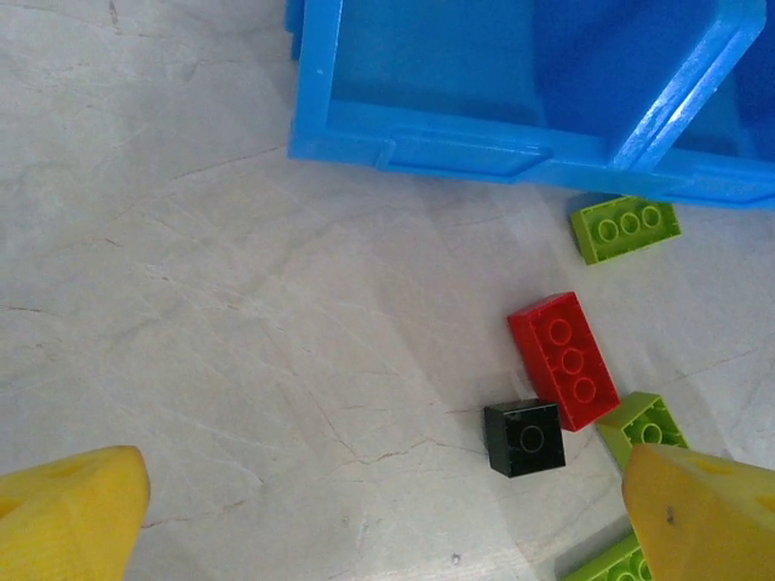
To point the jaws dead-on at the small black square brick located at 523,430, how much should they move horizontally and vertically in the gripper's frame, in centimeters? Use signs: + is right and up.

[7, -9]

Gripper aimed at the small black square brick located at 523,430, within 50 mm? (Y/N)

N

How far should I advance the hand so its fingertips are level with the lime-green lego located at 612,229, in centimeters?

19

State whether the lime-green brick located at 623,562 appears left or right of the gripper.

right

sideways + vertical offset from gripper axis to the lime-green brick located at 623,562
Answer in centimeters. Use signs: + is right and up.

[13, -16]

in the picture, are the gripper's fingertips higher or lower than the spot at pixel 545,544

higher

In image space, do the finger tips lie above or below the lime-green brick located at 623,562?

above

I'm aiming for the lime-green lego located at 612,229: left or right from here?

right

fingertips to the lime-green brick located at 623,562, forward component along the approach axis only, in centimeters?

9

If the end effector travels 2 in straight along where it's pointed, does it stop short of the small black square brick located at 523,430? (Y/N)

Y

